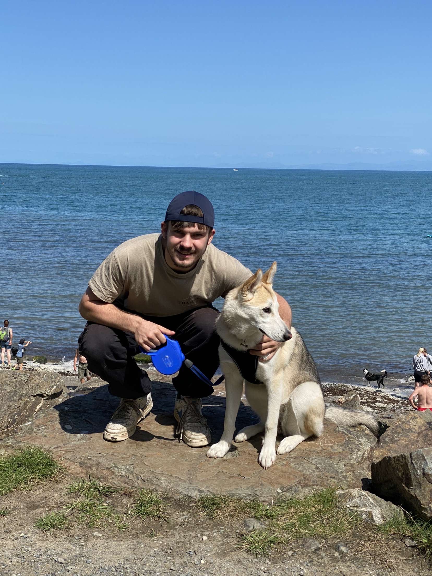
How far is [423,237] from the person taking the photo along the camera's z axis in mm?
40594

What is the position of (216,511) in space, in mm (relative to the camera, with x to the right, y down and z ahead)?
(5, 1668, 3852)

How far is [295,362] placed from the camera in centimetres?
480

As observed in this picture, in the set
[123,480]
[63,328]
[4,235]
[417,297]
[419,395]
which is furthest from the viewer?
[4,235]

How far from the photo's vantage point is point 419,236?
41.0 m

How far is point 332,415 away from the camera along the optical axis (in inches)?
204

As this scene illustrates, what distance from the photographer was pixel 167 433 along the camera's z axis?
5.03m

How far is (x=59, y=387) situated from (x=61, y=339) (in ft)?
31.7

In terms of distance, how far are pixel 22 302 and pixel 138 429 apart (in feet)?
48.7

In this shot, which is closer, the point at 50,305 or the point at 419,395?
the point at 419,395

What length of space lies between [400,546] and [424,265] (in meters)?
26.0

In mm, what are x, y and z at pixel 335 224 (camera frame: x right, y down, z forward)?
(11005, -5857, 47625)

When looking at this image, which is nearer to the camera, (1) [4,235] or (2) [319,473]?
(2) [319,473]

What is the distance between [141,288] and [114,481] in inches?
64.5

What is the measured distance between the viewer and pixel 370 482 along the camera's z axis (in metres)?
4.45

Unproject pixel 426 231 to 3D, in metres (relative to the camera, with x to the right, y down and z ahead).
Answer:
(18.42, -4.96, 45.16)

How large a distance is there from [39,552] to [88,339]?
5.78 feet

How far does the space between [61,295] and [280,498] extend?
54.8 feet

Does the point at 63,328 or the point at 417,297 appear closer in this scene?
the point at 63,328

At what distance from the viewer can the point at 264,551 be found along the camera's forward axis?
348cm

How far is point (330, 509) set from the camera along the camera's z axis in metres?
3.89

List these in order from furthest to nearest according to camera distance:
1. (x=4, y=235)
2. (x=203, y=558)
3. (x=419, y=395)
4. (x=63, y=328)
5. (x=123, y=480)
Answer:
(x=4, y=235) > (x=63, y=328) > (x=419, y=395) > (x=123, y=480) > (x=203, y=558)

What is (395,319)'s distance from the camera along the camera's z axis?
17.0 meters
